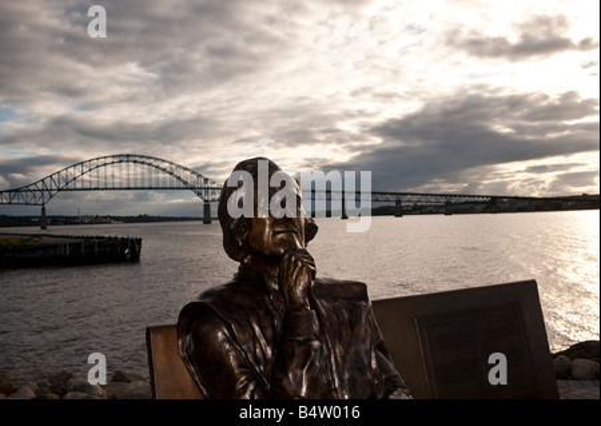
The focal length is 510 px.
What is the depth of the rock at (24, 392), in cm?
711.7
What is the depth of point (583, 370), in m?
6.512
